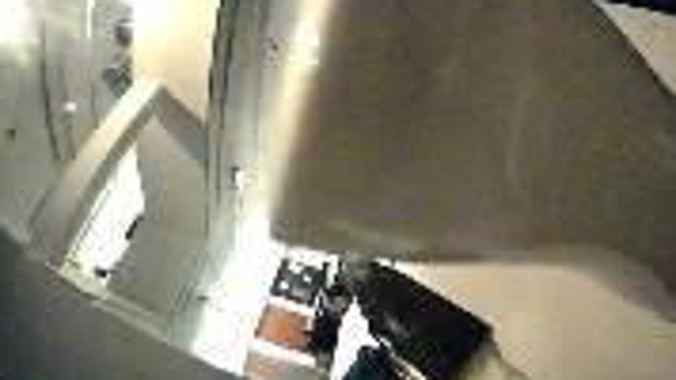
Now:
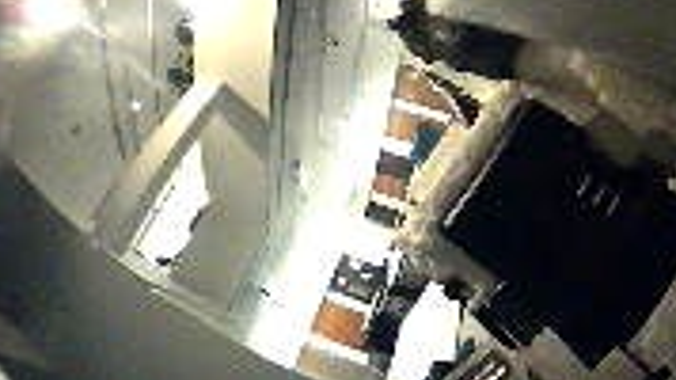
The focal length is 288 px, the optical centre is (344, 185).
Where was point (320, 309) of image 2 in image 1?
[263, 314]
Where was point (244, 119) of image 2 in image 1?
[182, 123]
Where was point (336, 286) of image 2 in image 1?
[278, 290]
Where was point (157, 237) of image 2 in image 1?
[93, 246]
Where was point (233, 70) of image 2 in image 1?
[172, 72]
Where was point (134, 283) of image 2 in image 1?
[73, 294]
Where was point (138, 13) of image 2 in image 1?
[78, 11]
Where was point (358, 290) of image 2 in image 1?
[300, 293]
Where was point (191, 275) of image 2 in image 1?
[130, 285]
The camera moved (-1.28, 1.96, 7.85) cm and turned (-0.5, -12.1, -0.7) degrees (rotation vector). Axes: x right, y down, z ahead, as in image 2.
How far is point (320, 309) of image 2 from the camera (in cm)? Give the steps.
In image 1: (263, 314)
Lens distortion: too large to triangulate
Estimated depth ≈ 646.0 cm
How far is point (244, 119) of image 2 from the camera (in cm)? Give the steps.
In image 1: (182, 123)
Lens distortion: too large to triangulate
Estimated depth ≈ 388.2 cm
